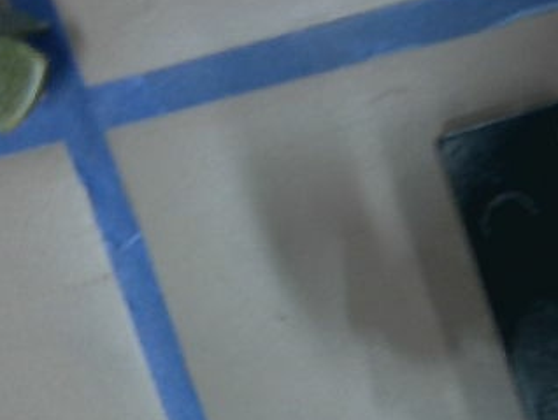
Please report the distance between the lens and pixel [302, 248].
Approx. 7.4 in.
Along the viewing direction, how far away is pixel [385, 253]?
Approx. 7.2 in.
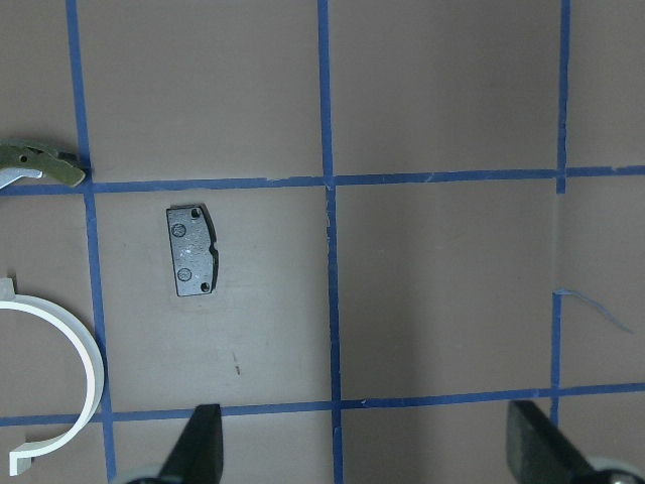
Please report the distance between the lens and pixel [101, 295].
Approx. 18.7 in.
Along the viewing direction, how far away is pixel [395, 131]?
Approx. 18.6 in.
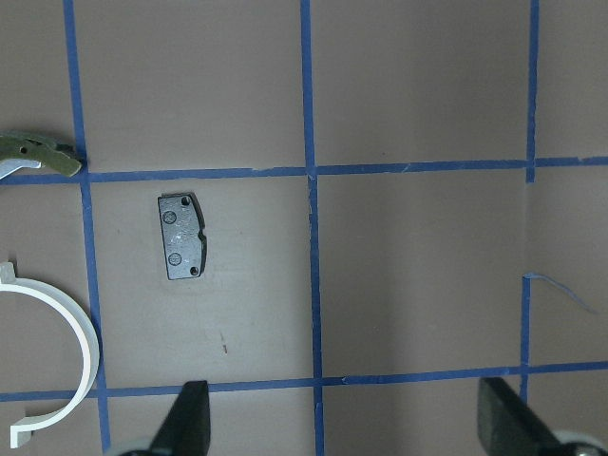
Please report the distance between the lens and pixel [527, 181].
Approx. 19.2 in.
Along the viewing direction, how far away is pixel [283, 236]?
Approx. 18.9 in.
